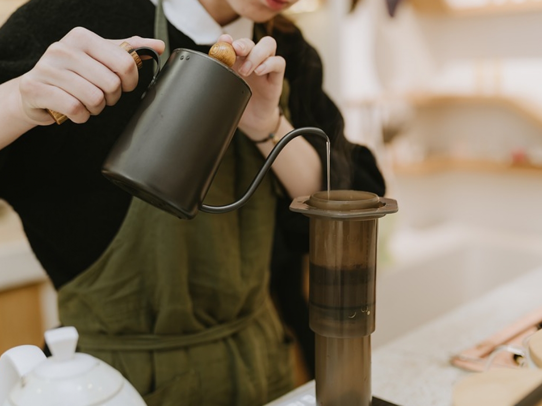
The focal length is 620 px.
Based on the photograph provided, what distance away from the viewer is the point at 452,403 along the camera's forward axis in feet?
2.12

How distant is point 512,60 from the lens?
9.08 ft

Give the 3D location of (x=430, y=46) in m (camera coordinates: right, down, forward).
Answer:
(0.76, -0.74, 2.99)

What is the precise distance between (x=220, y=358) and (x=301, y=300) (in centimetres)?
98

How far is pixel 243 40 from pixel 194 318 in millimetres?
460

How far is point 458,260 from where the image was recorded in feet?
9.35

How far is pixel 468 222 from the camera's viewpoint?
10.2 feet

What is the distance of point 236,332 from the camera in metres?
1.03

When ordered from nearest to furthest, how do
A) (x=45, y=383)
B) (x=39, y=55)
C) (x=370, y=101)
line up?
(x=45, y=383), (x=39, y=55), (x=370, y=101)

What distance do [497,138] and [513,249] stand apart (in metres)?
0.52

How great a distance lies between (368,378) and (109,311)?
1.34 ft

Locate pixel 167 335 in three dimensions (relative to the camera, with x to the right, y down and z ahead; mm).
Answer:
(-161, 205, 956)

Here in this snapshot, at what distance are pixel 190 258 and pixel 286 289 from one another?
102 centimetres

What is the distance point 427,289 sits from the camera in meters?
2.71

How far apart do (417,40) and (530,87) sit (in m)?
0.55

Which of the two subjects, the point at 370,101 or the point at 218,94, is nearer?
the point at 218,94

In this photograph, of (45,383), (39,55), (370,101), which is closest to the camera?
(45,383)

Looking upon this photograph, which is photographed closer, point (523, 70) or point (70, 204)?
point (70, 204)

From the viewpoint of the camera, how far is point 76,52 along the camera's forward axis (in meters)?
0.63

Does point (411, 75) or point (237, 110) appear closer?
point (237, 110)

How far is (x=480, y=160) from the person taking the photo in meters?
2.84

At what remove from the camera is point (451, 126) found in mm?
3048

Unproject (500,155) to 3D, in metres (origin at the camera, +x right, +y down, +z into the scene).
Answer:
(1.04, -0.21, 2.86)
